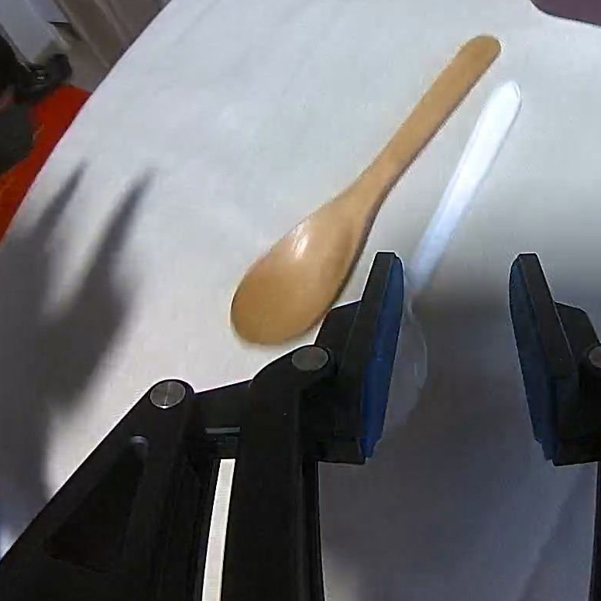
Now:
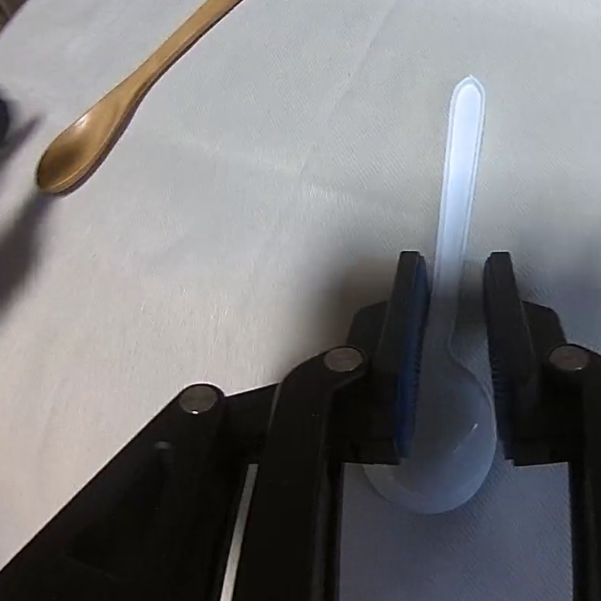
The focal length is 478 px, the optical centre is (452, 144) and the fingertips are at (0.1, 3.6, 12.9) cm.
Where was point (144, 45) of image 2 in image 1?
[351, 130]
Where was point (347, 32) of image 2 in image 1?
out of view
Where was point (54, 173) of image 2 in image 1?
[262, 315]
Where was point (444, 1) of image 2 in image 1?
out of view
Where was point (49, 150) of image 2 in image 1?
[249, 281]
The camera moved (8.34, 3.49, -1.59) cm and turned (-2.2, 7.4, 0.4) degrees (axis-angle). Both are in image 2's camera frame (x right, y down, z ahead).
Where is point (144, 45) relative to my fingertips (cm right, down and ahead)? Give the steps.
Same point in image 1: (351, 130)
Lens distortion: too large to triangulate
Depth ~ 18.8 cm
Right of the camera ~ -14.6 cm
Down from the camera ~ -4.7 cm
Offset = (right, down, depth) - fingertips = (-14.6, -4.7, 18.8) - (0.1, 3.6, 12.9) = (-14.7, -8.3, 5.9) cm
Between the fingers? no
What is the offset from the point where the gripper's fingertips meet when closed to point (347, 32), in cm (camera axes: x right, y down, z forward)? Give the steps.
Same point in image 1: out of view, so can't triangulate
Depth ~ 18.3 cm
Right of the camera ~ -4.2 cm
Down from the camera ~ -4.4 cm
Offset = (right, down, depth) - fingertips = (-4.2, -4.4, 18.3) - (0.1, 3.6, 12.9) = (-4.3, -8.0, 5.4) cm
Between the fingers? no
